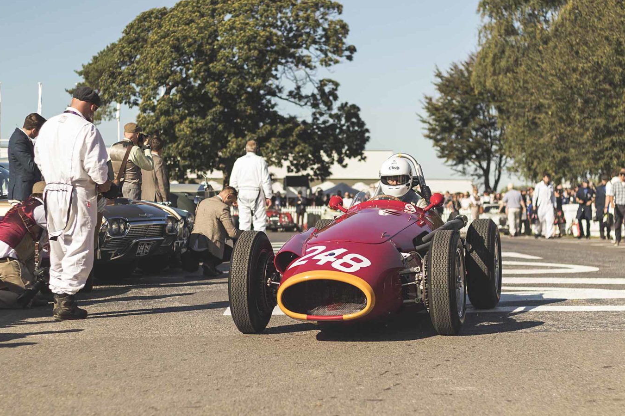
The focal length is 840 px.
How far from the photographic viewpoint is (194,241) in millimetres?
11555

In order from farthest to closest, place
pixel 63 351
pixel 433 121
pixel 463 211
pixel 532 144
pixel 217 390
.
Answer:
pixel 433 121 > pixel 532 144 > pixel 463 211 > pixel 63 351 > pixel 217 390

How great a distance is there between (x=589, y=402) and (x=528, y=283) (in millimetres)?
6263

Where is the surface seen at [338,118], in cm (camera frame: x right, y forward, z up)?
(129, 4130, 443)

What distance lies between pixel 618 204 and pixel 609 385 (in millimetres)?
16012

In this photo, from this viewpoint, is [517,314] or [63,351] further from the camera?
[517,314]

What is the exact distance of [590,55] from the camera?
89.5 feet

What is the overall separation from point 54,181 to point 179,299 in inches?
83.7

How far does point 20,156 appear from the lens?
945 centimetres

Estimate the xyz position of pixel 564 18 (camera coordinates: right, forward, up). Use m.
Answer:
(10.95, 36.40, 8.24)

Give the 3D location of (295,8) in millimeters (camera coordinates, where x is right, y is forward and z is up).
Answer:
(-813, 40352, 9610)

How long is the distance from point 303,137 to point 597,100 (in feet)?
50.5

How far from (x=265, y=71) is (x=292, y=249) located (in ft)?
107

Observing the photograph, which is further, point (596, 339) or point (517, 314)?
point (517, 314)

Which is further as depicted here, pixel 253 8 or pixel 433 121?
pixel 433 121

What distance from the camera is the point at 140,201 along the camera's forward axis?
1115cm

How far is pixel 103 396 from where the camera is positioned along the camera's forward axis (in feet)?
14.7

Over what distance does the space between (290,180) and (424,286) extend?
115 ft

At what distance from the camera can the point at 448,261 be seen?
606 cm

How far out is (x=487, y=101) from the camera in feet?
190

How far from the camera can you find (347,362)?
537 centimetres

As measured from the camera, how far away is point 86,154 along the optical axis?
7213 mm

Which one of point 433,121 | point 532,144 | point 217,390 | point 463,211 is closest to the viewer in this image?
point 217,390
